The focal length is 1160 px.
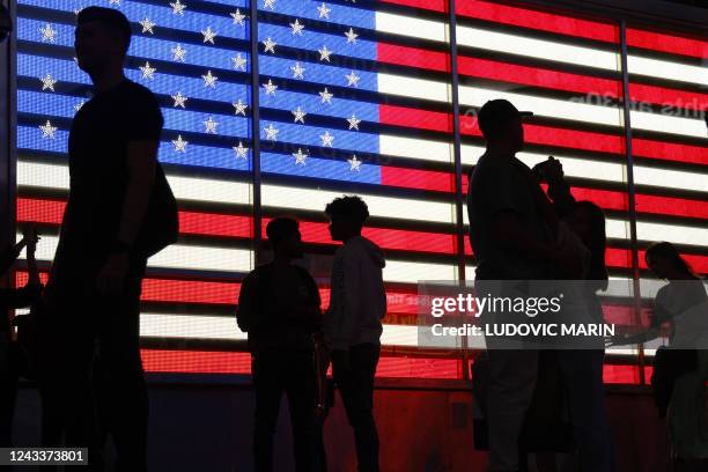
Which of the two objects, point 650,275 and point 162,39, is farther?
point 650,275

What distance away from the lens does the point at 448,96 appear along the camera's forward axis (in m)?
9.70

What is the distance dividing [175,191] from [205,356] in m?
1.19

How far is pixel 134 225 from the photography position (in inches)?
154

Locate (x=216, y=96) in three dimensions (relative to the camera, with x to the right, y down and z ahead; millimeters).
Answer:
(-1013, -1030, 8539)

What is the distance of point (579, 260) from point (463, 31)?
17.6 feet

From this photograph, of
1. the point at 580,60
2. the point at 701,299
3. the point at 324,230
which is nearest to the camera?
the point at 701,299

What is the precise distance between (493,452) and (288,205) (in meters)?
4.46

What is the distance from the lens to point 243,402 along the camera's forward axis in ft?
27.1

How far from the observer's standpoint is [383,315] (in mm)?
6934

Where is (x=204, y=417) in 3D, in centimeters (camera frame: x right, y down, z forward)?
(-105, 126, 806)

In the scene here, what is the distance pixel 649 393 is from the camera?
33.5 feet

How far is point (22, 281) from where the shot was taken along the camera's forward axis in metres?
7.52

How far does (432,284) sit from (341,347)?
276 cm

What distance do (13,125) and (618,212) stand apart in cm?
545

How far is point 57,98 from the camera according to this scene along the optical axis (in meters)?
7.82

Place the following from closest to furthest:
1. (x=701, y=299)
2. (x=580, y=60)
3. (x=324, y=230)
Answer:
(x=701, y=299) < (x=324, y=230) < (x=580, y=60)

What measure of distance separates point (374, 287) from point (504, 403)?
238 cm

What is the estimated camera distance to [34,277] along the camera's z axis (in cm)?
688

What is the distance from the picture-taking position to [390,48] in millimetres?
9445

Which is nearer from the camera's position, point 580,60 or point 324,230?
point 324,230

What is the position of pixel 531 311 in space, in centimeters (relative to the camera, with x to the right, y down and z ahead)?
(71, 30, 465)

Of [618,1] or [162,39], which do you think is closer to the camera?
[162,39]
